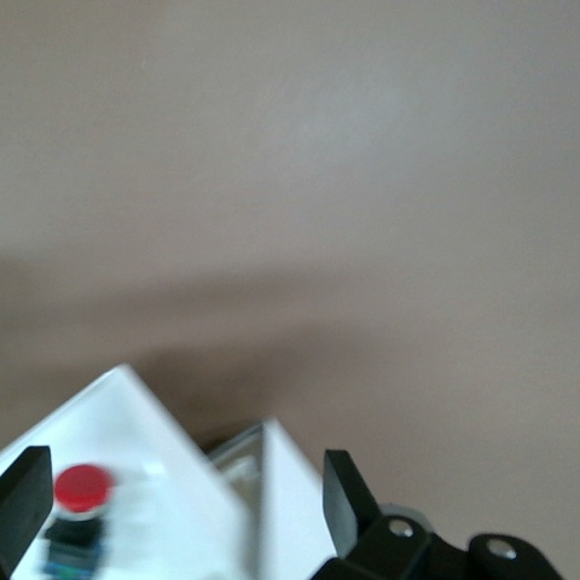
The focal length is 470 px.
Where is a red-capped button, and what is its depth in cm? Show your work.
Position in the image: (83, 486)
Edges: (83, 464), (83, 511)
Size in the image = 511 - 464 = 47 px
Real size ~ 3.0 cm
Depth = focal length * real size / size in the image = 470 * 3.0 / 47 = 30.0 cm
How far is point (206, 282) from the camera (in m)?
0.426
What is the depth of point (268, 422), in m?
0.442
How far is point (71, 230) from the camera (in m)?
0.430
